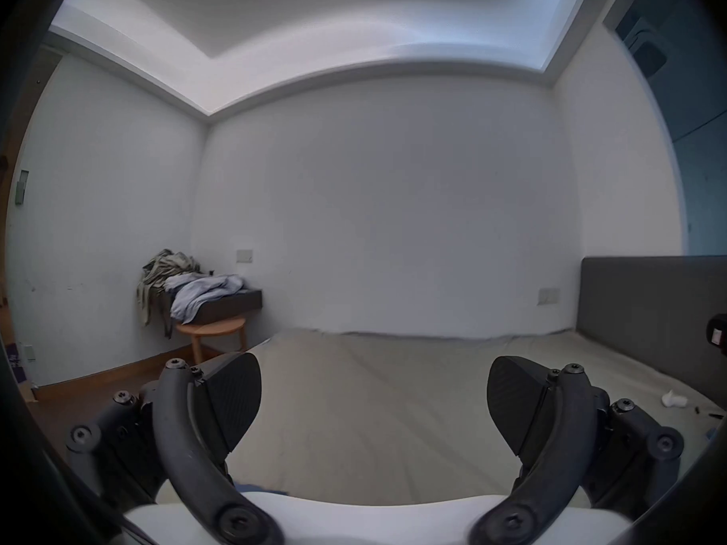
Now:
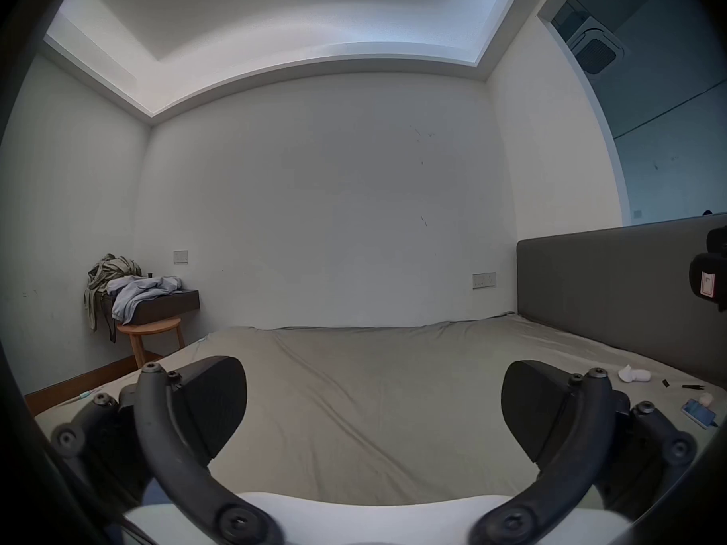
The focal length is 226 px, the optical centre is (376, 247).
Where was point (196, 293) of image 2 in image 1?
[259, 292]
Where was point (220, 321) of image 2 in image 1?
[282, 322]
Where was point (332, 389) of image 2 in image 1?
[412, 401]
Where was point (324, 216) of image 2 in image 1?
[398, 224]
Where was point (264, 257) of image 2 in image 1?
[334, 261]
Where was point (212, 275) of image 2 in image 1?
[278, 276]
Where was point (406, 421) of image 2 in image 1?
[485, 435]
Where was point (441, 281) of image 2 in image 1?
[508, 294]
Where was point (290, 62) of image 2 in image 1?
[355, 63]
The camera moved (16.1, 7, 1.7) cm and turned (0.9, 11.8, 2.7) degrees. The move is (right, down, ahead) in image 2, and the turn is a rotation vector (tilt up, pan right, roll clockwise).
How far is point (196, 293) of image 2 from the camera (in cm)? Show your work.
In image 1: (259, 292)
Lens distortion: too large to triangulate
Depth: about 128.0 cm
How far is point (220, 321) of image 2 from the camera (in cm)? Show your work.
In image 1: (282, 322)
Lens distortion: too large to triangulate
Depth: about 130.0 cm
